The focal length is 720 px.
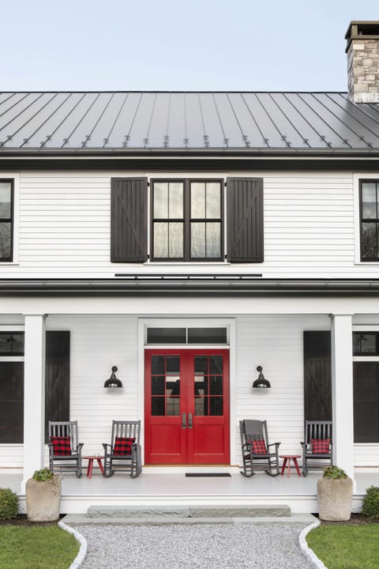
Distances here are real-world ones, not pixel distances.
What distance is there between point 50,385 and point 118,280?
2.83 m

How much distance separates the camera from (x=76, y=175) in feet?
39.8

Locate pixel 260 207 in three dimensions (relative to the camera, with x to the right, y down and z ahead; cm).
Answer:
(119, -129, 1204)

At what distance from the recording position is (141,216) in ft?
39.3

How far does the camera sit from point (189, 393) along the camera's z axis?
13.3m

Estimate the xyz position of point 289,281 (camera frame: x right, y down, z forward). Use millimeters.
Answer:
(1538, -43, 11094)

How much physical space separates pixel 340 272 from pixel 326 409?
268cm

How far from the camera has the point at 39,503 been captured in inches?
402

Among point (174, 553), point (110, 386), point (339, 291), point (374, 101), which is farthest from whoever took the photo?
point (374, 101)

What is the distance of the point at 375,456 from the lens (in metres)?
12.9

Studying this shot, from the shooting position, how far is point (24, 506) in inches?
416

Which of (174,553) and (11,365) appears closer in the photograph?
(174,553)

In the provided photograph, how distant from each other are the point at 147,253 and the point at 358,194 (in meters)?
3.70

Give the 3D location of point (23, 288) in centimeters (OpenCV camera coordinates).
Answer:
(-252, 5, 1091)

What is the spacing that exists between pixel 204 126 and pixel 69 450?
6435mm

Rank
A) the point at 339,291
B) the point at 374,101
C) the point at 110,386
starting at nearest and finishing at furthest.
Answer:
1. the point at 339,291
2. the point at 110,386
3. the point at 374,101

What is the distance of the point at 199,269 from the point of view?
1195cm

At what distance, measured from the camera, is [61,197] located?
12.1 m

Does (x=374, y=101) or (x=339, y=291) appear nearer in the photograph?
(x=339, y=291)

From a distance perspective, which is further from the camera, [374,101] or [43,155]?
[374,101]

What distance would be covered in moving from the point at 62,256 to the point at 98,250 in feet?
1.95

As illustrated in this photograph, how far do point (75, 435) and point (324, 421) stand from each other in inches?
177

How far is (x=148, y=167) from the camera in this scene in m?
12.1
